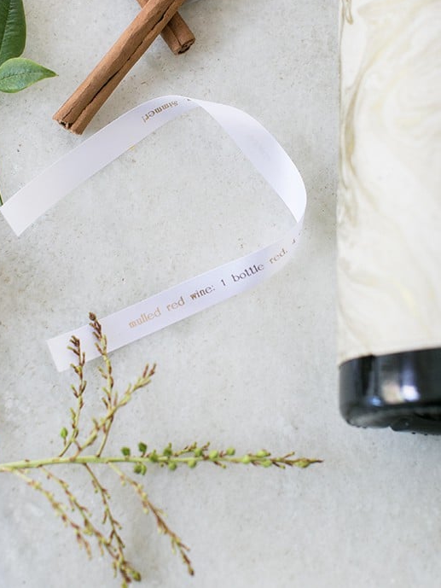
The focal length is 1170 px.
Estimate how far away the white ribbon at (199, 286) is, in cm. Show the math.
Endpoints: (47, 342), (303, 221)
True size ≈ 11.7 cm
Apparent size = sqrt((303 - 47)^2 + (342 - 221)^2) = 283 px
Depth = focal length * true size / apparent size = 1170 * 11.7 / 283 = 48.4 cm
